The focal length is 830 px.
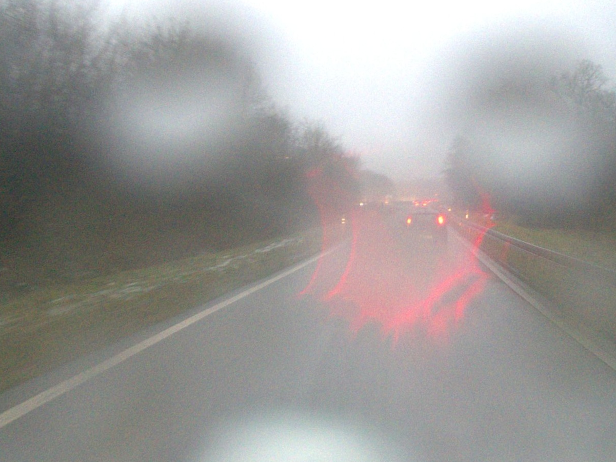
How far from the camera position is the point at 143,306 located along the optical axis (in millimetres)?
13514

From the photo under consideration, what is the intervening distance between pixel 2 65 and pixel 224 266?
792 cm

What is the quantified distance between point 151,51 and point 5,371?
95.3ft

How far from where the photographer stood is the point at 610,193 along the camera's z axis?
53.9m

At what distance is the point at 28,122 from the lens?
2341cm

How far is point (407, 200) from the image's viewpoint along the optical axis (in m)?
29.7

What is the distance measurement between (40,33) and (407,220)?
14119 mm

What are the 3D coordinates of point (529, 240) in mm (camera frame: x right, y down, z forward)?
(7714, 320, 28669)

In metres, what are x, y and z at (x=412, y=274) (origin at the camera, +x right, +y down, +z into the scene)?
(3.73, 1.47, 29.62)

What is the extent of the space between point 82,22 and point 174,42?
16.9ft

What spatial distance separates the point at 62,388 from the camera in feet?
24.2

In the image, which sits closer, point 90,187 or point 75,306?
point 75,306

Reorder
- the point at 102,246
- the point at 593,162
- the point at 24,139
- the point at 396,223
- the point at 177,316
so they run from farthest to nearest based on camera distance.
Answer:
1. the point at 593,162
2. the point at 396,223
3. the point at 102,246
4. the point at 24,139
5. the point at 177,316

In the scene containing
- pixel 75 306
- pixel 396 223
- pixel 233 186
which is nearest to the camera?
pixel 75 306

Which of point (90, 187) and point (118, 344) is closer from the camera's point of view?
point (118, 344)

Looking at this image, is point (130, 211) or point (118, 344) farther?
point (130, 211)

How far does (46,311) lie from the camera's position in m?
12.8

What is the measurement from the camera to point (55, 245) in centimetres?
2223

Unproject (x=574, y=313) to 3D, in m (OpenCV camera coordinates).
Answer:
(4.16, 1.22, 12.92)

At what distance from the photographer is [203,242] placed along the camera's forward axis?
36537 mm

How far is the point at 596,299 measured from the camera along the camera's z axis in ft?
42.7

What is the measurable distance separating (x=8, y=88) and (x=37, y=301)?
9.87m

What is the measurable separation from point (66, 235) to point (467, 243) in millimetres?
13642
